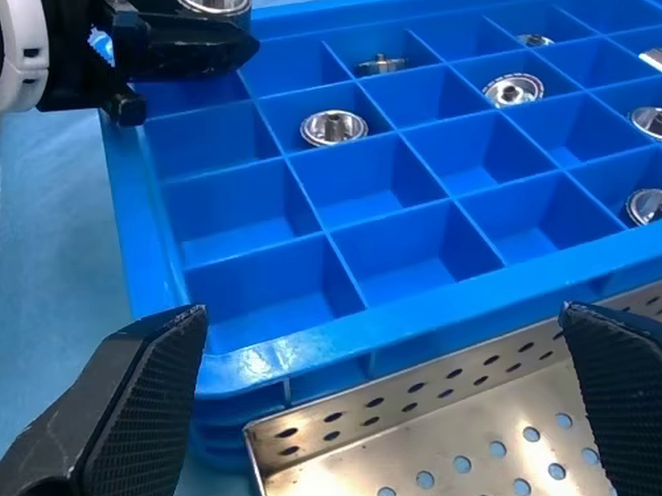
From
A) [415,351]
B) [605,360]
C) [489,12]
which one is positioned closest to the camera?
[605,360]

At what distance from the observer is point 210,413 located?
0.492ft

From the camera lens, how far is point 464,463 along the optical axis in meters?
0.190

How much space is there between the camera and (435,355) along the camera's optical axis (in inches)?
6.72

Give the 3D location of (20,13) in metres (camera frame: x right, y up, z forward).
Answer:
(-0.102, 0.077, 0.169)

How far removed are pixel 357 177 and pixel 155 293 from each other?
0.427ft

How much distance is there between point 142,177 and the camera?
0.656 ft

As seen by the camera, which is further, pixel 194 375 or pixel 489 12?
pixel 489 12

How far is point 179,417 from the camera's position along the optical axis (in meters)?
0.085

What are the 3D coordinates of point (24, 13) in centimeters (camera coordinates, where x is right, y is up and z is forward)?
(-10.1, 7.7, 17.0)

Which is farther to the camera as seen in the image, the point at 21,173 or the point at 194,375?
the point at 21,173

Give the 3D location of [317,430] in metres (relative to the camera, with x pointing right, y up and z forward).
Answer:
(-0.005, -0.061, 0.172)

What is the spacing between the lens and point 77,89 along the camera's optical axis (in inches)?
7.91

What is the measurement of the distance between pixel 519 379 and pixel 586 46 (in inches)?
9.42

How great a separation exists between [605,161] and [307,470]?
197 millimetres

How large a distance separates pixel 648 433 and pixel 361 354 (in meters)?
0.084

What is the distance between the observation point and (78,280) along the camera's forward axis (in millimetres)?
249

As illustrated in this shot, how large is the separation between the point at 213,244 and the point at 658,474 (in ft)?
0.677

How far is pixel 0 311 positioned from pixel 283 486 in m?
0.157

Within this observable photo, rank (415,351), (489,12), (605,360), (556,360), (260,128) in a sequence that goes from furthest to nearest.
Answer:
(489,12) > (260,128) > (556,360) > (415,351) > (605,360)

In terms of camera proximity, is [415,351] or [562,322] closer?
[562,322]

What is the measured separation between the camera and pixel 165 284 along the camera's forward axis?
16.7cm

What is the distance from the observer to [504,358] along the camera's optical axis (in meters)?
0.189
